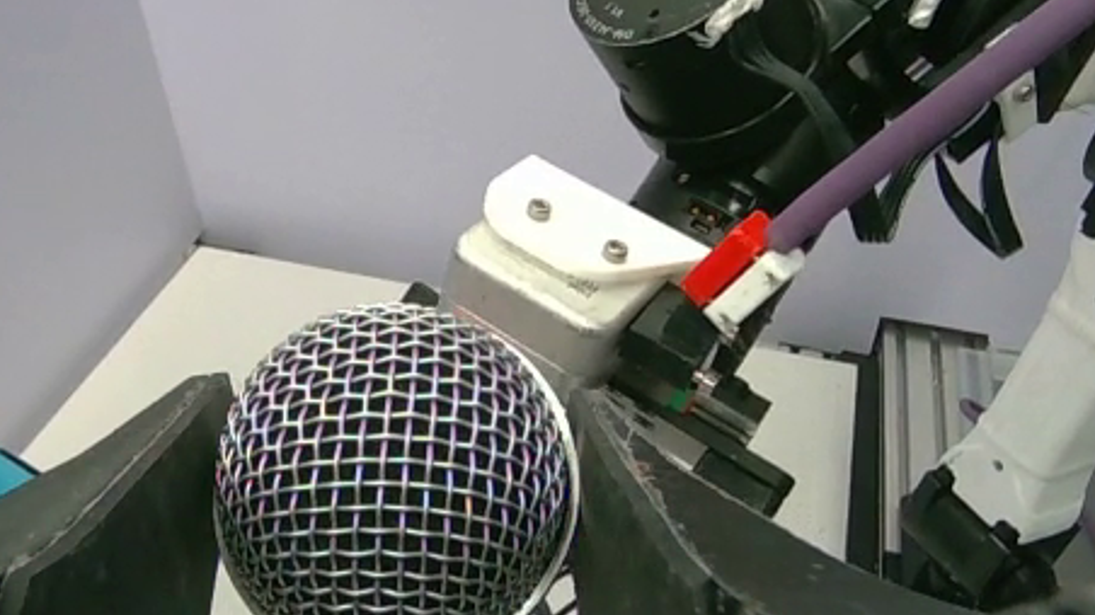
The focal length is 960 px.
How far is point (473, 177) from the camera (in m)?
0.95
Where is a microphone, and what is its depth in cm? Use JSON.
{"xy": [398, 468], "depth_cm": 11.7}
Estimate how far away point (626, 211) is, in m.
0.22
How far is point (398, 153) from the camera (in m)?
0.96
